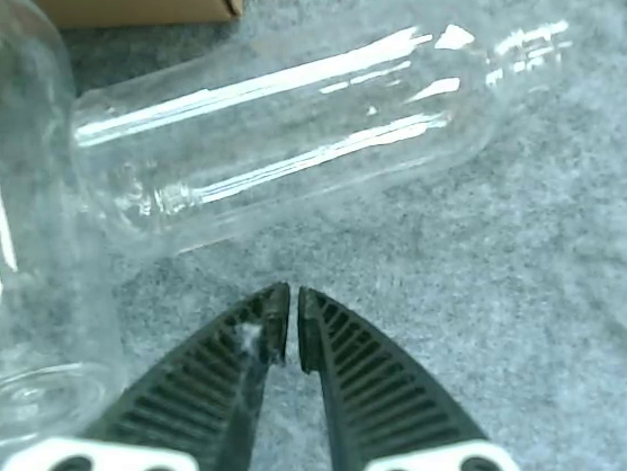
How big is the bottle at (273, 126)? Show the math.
True size ≈ 14.2 cm
Edge pixels: (87, 186), (570, 33)
Size in pixels = sqrt((570 - 87)^2 + (186 - 33)^2) = 507 px
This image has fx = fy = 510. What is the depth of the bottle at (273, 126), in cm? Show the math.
Depth = focal length * true size / size in pixels = 510 * 14.2 / 507 = 14.3 cm
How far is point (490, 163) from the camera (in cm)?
13.9
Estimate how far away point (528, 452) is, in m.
0.129
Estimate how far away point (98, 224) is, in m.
0.141
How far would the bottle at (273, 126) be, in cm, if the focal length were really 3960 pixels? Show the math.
Depth = focal length * true size / size in pixels = 3960 * 14.2 / 507 = 110.9 cm
